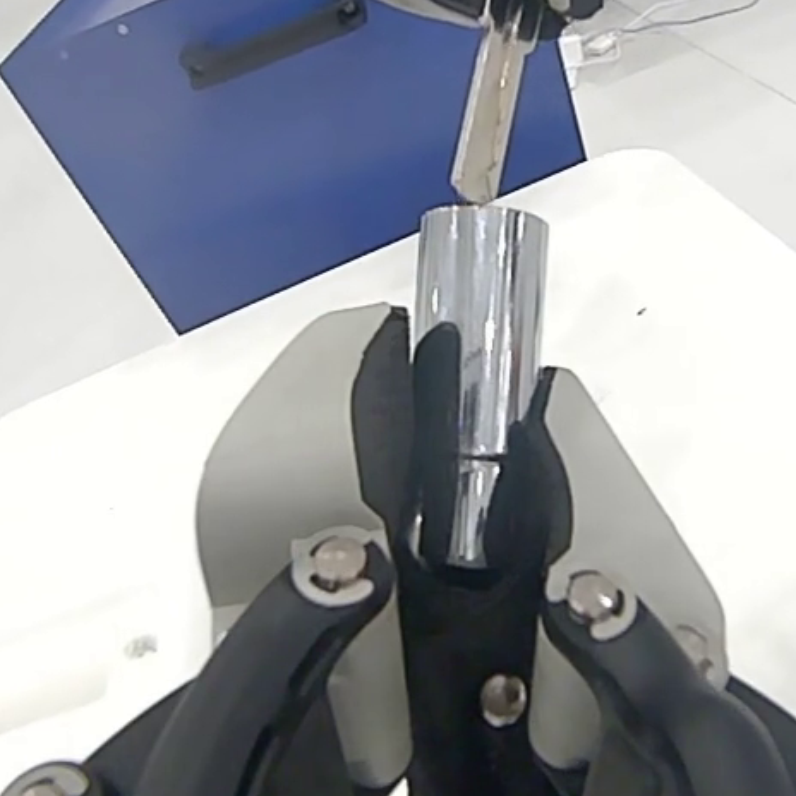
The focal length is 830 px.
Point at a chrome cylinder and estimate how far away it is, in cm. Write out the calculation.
Pixel: (479, 266)
Endpoints: (463, 567), (485, 207)
Apparent size = sqrt((485 - 463)**2 + (567 - 207)**2) = 361 px
True size ~ 5.4 cm
Depth = focal length * true size / apparent size = 830 * 5.4 / 361 = 12.4 cm
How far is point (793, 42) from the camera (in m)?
2.044
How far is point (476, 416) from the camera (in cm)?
12.0
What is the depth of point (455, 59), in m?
0.635
